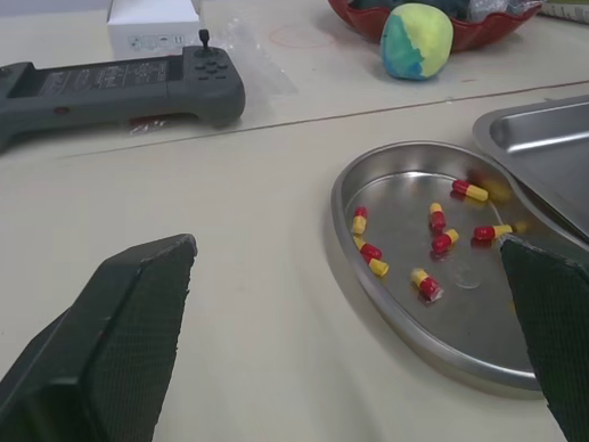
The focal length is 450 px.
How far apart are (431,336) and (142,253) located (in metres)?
0.133

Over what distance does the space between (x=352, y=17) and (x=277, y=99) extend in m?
0.160

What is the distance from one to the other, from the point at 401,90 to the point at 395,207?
0.580 ft

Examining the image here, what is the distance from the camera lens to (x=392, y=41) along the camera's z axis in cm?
40.0

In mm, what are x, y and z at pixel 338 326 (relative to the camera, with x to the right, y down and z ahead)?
(20, 48, 203)

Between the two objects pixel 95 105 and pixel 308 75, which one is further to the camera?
pixel 308 75

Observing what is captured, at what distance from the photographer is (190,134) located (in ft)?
1.142

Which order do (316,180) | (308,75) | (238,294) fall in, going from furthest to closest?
(308,75) → (316,180) → (238,294)

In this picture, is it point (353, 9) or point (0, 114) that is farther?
point (353, 9)

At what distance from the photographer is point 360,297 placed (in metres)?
0.217

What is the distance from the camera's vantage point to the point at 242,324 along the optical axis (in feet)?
0.671

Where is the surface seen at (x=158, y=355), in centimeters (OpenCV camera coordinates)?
(-2.4, 2.4, 8.1)

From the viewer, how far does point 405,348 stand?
0.193m

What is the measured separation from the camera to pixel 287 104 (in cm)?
38.7

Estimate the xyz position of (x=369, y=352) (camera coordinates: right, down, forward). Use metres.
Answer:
(0.032, 0.056, 0.192)

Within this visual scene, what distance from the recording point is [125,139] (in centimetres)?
34.5

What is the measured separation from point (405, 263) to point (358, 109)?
0.595 ft

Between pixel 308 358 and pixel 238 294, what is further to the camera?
pixel 238 294

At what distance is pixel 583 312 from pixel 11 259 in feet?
0.862

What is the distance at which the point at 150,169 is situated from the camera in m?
0.311

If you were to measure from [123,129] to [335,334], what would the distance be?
253 millimetres

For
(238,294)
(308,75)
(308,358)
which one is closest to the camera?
(308,358)

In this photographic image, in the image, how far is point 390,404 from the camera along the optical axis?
0.173m
